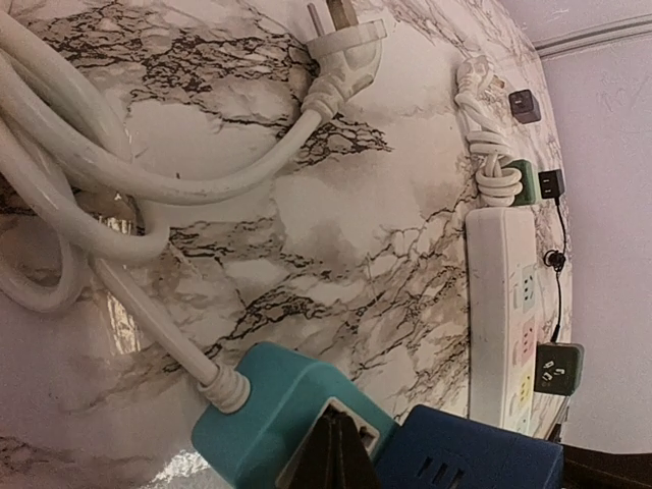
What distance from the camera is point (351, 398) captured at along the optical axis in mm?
105

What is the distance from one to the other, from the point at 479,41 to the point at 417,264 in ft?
0.89

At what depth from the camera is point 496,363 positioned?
0.21m

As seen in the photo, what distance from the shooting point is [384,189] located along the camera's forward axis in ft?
0.55

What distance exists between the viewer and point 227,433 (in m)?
0.09

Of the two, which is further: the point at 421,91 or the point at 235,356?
the point at 421,91

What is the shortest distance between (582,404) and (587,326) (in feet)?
0.59

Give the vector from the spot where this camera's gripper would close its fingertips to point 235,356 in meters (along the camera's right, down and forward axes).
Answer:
(-0.034, -0.017, 0.018)

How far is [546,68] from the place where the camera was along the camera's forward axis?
0.55 meters

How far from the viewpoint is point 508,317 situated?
0.662 feet

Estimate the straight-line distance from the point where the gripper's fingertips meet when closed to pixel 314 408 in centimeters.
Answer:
0.9

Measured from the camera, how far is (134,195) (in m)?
0.07

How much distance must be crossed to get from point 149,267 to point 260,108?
7.1cm

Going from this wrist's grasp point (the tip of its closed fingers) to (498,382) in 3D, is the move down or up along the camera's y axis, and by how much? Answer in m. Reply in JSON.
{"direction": "down", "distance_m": 0.037}

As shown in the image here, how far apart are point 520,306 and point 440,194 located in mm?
98

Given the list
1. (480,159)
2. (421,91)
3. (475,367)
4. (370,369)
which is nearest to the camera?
(370,369)

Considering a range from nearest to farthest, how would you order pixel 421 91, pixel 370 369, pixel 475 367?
pixel 370 369 → pixel 421 91 → pixel 475 367

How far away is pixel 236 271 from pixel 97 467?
0.268 feet

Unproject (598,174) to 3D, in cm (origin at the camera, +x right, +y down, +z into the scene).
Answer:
(50.5, -14.6, 50.8)

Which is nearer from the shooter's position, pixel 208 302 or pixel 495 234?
pixel 208 302

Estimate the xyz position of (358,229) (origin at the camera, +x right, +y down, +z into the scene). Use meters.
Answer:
(0.011, -0.010, 0.153)

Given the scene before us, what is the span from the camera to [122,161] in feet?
0.22

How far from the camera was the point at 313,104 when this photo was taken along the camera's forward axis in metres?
0.12

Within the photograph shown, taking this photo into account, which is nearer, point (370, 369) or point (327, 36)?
point (327, 36)

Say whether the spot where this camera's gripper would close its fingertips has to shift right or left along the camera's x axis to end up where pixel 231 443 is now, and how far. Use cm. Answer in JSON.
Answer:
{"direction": "left", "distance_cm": 3.0}

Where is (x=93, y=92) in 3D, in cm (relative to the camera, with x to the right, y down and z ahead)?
(-5.4, -3.6, 5.9)
